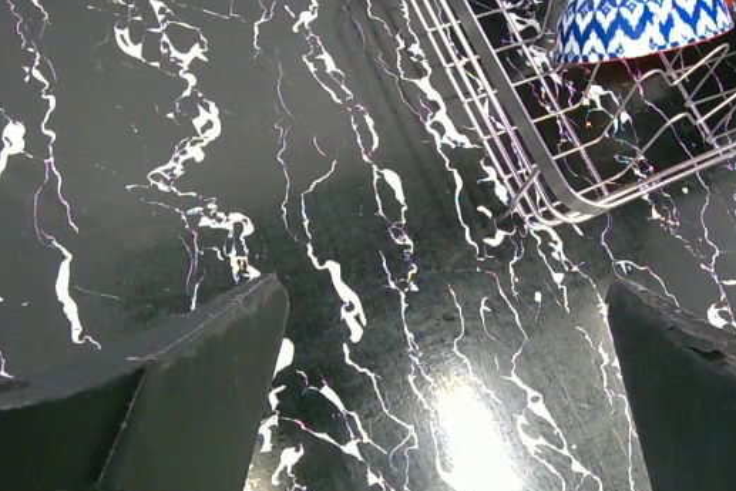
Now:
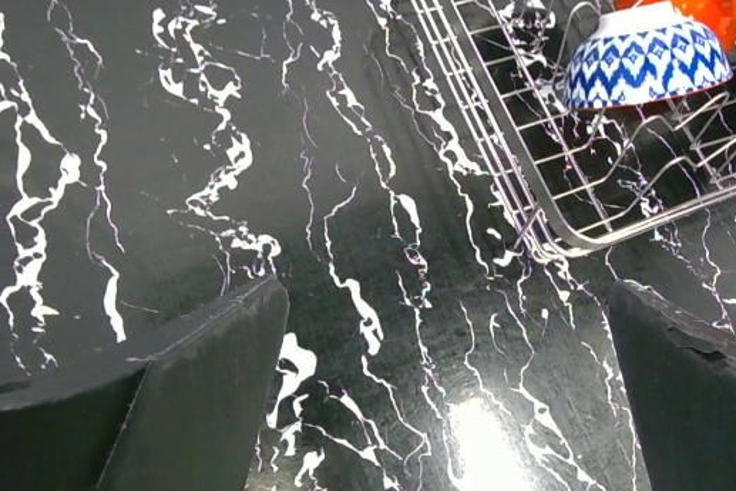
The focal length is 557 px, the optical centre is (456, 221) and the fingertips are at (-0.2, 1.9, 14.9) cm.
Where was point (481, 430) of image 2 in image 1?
[471, 421]
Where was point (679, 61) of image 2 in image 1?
[681, 10]
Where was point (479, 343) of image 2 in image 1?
[468, 329]
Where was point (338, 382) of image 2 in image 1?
[317, 372]
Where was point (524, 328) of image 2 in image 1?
[516, 312]
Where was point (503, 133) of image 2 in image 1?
[495, 91]
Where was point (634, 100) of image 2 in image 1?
[633, 52]
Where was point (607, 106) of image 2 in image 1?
[603, 60]
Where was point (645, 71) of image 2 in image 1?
[645, 21]
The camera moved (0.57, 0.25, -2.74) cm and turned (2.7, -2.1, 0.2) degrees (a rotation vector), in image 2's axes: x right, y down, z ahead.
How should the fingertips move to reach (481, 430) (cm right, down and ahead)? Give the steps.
Match in image 1: (471, 421)
Lens distortion: small
With the camera's turn undone = (471, 421) rotated by (-2.7, 2.1, -0.2) degrees = (493, 451)
Parallax in y = 451 - 430 = 21 px
Pixels from centre = 451 - 221 = 230 px
Depth = (focal length · move down - pixels from centre · move ahead) / parallax = (557 · 0.25 - 230 · (-2.74)) / 21 = (139.25 - (-630.2)) / 21 = 769.45 / 21 = 36.6 cm
Right of the camera = (x - centre x) · depth / focal length = (481 - 456) · 36.6 / 557 = 1.6 cm
Down from the camera = (y - centre y) · depth / focal length = (430 - 221) · 36.6 / 557 = 13.7 cm
From the fingertips = (right, down, depth) - fingertips = (1.6, 13.7, 36.6) - (-0.2, 1.9, 14.9) = (1.8, 11.8, 21.7) cm
Between the fingers? no
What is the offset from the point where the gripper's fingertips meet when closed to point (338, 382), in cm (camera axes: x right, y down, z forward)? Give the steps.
Match in image 1: (317, 372)
Lens distortion: small
With the camera's turn undone = (317, 372) rotated by (-2.7, 2.1, -0.2) degrees = (337, 400)
Parallax in y = 400 - 382 = 18 px
Pixels from centre = 400 - 221 = 179 px
Depth = (focal length · move down - pixels from centre · move ahead) / parallax = (557 · 0.25 - 179 · (-2.74)) / 18 = (139.25 - (-490.46)) / 18 = 629.71 / 18 = 35.0 cm
Right of the camera = (x - centre x) · depth / focal length = (338 - 456) · 35.0 / 557 = -7.4 cm
Down from the camera = (y - centre y) · depth / focal length = (382 - 221) · 35.0 / 557 = 10.1 cm
From the fingertips = (right, down, depth) - fingertips = (-7.4, 10.1, 35.0) - (-0.2, 1.9, 14.9) = (-7.2, 8.2, 20.1) cm
Between the fingers? no
